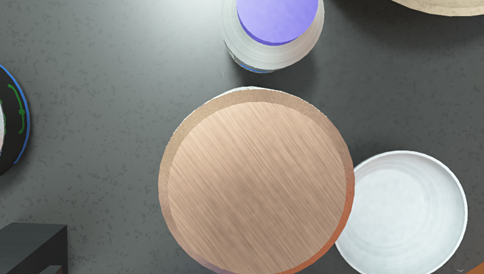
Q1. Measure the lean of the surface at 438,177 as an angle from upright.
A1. about 35 degrees

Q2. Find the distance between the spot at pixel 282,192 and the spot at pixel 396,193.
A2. about 150 millimetres

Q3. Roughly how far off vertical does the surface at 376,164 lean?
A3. about 45 degrees

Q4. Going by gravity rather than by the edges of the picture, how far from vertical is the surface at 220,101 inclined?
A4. about 45 degrees

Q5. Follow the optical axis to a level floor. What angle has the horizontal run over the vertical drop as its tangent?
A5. about 8 degrees

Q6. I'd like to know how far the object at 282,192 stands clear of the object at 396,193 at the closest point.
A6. about 24 millimetres

